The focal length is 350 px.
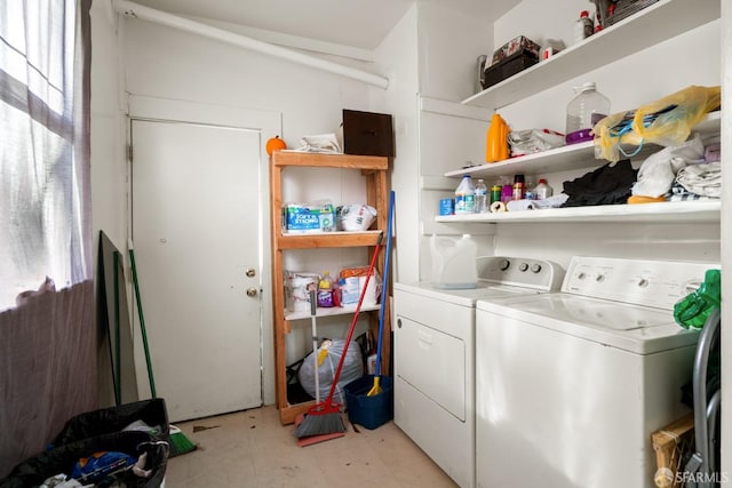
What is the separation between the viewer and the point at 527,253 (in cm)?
222

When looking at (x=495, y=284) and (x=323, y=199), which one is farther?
(x=323, y=199)

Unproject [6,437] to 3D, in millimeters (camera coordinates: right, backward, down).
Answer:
(-923, -906, 496)

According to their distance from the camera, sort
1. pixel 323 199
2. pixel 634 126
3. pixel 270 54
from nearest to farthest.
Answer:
pixel 634 126
pixel 270 54
pixel 323 199

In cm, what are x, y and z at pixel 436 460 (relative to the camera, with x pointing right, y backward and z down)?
(36, -182, 111)

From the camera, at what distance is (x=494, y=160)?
6.46ft

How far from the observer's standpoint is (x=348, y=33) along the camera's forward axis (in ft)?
8.45

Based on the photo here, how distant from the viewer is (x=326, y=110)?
8.87 feet

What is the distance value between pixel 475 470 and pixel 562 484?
0.47 m

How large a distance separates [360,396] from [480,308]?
114cm

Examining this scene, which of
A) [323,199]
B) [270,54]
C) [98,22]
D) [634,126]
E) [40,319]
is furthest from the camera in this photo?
[323,199]

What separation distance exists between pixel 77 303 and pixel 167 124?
1.39 metres

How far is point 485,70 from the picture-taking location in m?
2.18

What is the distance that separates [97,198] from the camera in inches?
67.4

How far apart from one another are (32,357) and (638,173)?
6.84 ft

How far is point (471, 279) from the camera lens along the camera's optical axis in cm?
197

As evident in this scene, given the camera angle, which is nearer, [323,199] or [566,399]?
[566,399]

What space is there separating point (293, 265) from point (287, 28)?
169 centimetres

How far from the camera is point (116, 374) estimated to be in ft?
5.92

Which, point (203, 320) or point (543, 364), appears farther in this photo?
point (203, 320)

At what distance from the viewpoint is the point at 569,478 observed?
3.88ft

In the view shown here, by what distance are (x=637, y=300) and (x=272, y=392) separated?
88.9 inches

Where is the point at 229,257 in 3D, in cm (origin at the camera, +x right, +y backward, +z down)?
(-94, -243, 9)
